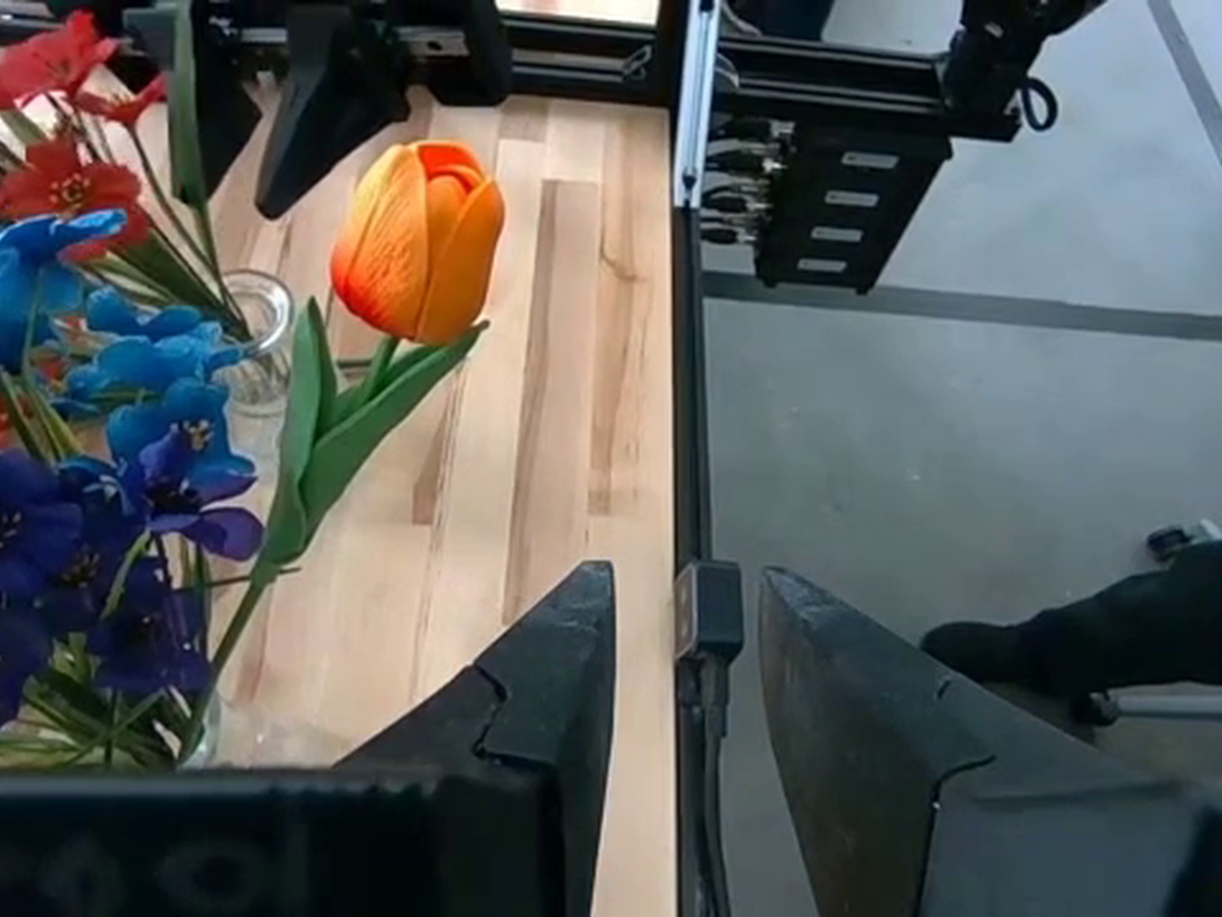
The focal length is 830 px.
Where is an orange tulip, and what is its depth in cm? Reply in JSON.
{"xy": [416, 245], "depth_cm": 17.0}
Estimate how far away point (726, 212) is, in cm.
75.5
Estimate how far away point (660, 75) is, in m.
0.64
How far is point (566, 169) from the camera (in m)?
0.62
